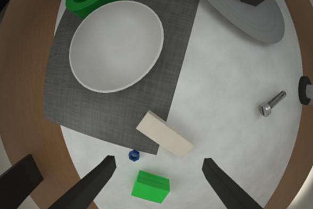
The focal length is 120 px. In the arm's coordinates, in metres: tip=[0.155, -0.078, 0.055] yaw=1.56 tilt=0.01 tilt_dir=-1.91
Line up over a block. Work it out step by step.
Block: pixel (165, 135)
Spot straight below the gripper: (160, 137)
Gap right in the picture ≈ 0.008 m
Gap up in the picture ≈ 0.004 m
Picture right, in the arm's axes = (cos(yaw), sin(yaw)) = (cos(1.56), sin(1.56)) = (0.011, 1.000)
Picture up, in the arm's axes = (-sin(yaw), cos(yaw)) = (-1.000, 0.011)
Move = gap right × picture right + gap up × picture up = 0.008 × (0.011, 1.000) + 0.004 × (-1.000, 0.011) = (-0.004, 0.008) m
Goal = tip + move = (0.155, -0.078) + (-0.004, 0.008) = (0.151, -0.070) m
Distance to move = √((-0.004)² + 0.008²) = 0.009 m
Lined up already (within 0.02 m)? 0.009 < 0.02, so yes
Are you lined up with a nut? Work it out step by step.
Nut: pixel (133, 157)
Spot straight below the gripper: (160, 137)
Gap right in the picture ≈ -0.051 m
Gap up in the picture ≈ -0.053 m
Picture right, in the arm's axes = (cos(yaw), sin(yaw)) = (cos(1.56), sin(1.56)) = (0.011, 1.000)
Picture up, in the arm's axes = (-sin(yaw), cos(yaw)) = (-1.000, 0.011)
Move = gap right × picture right + gap up × picture up = -0.051 × (0.011, 1.000) + (-0.053) × (-1.000, 0.011) = (0.052, -0.052) m
Goal = tip + move = (0.155, -0.078) + (0.052, -0.052) = (0.207, -0.130) m
Distance to move = √(0.052² + (-0.052)²) = 0.074 m
Lined up (within 0.02 m)? 0.074 ≥ 0.02, so no
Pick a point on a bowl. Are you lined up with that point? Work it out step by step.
Bowl: pixel (116, 46)
Spot straight below the gripper: (160, 137)
Gap right in the picture ≈ -0.079 m
Gap up in the picture ≈ 0.152 m
Picture right, in the arm's axes = (cos(yaw), sin(yaw)) = (cos(1.56), sin(1.56)) = (0.011, 1.000)
Picture up, in the arm's axes = (-sin(yaw), cos(yaw)) = (-1.000, 0.011)
Move = gap right × picture right + gap up × picture up = -0.079 × (0.011, 1.000) + 0.152 × (-1.000, 0.011) = (-0.153, -0.077) m
Goal = tip + move = (0.155, -0.078) + (-0.153, -0.077) = (0.002, -0.155) m
Distance to move = √((-0.153)² + (-0.077)²) = 0.171 m
Lined up (within 0.02 m)? 0.171 ≥ 0.02, so no
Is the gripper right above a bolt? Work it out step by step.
Bolt: pixel (266, 108)
Spot straight below the gripper: (160, 137)
Gap right in the picture ≈ 0.203 m
Gap up in the picture ≈ 0.063 m
Picture right, in the arm's axes = (cos(yaw), sin(yaw)) = (cos(1.56), sin(1.56)) = (0.011, 1.000)
Picture up, in the arm's axes = (-sin(yaw), cos(yaw)) = (-1.000, 0.011)
Move = gap right × picture right + gap up × picture up = 0.203 × (0.011, 1.000) + 0.063 × (-1.000, 0.011) = (-0.061, 0.204) m
Goal = tip + move = (0.155, -0.078) + (-0.061, 0.204) = (0.094, 0.126) m
Distance to move = √((-0.061)² + 0.204²) = 0.213 m
Lined up (within 0.02 m)? 0.213 ≥ 0.02, so no
